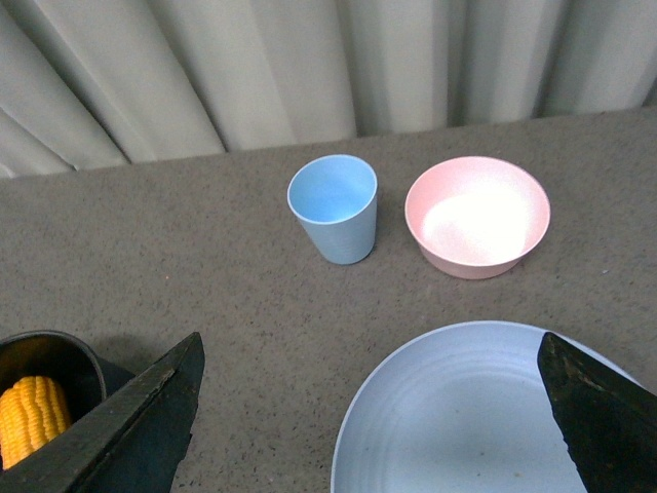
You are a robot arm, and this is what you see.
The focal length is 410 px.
The cup near <332, 192>: how wide? Answer: 0.071 m
depth of the plate near <450, 416> Answer: 0.292 m
Depth to the corn near <35, 415>, please. Answer: 0.316 m
Find the depth of the cup near <332, 192>. Answer: 0.384 m
